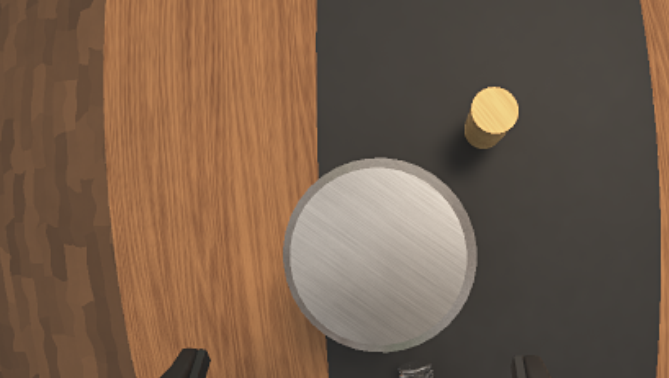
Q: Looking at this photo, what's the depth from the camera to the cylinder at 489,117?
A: Approximately 22.5 centimetres.
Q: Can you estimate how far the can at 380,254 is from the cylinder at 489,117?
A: It comes to 9.0 centimetres.
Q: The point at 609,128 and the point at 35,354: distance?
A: Around 150.1 centimetres, point to point.
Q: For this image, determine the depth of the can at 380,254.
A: 18.2 centimetres or so.
